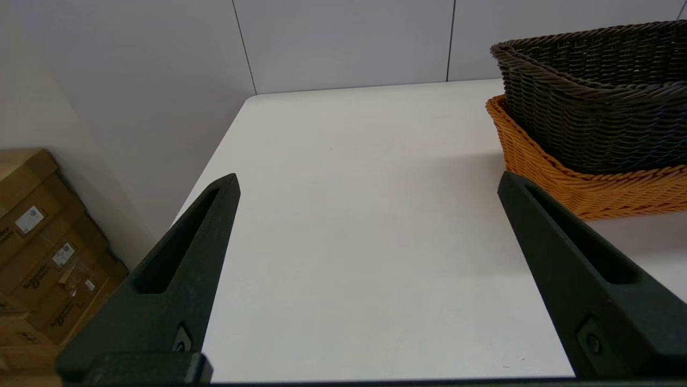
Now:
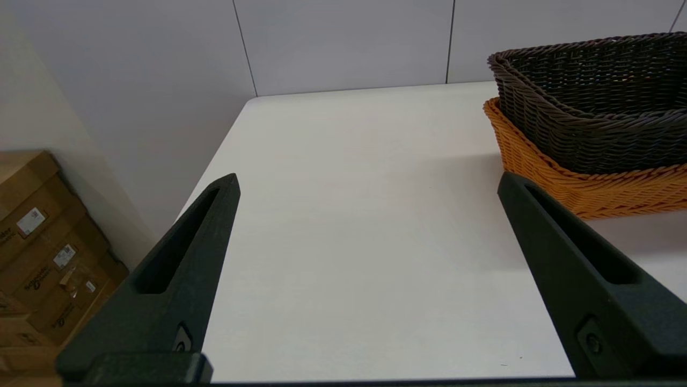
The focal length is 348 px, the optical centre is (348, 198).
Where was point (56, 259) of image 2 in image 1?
[55, 257]
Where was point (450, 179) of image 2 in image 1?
[451, 179]
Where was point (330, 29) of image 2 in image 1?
[331, 26]
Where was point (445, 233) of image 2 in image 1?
[446, 233]
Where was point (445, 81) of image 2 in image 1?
[446, 79]
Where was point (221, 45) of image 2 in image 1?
[221, 43]
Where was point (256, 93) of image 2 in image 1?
[256, 91]
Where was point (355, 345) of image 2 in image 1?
[354, 347]
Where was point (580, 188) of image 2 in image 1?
[584, 188]
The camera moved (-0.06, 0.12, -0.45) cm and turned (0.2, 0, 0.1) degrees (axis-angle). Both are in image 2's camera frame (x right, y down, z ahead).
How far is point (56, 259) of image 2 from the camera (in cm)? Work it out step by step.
In image 1: (55, 257)
Lens distortion: small
Without the rotation = (55, 257) rotated by (-0.2, 0, -0.1) degrees = (55, 259)
Disparity in x = 55 - 56 = -1 px, too small to triangulate
Depth by eye ≈ 91.9 cm
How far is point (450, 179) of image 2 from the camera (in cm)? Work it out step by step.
In image 1: (451, 179)
Lens distortion: small
Without the rotation = (451, 179) rotated by (-0.2, 0, -0.1) degrees = (451, 180)
Disparity in x = 451 - 450 = 1 px, too small to triangulate
Depth by eye ≈ 46.1 cm
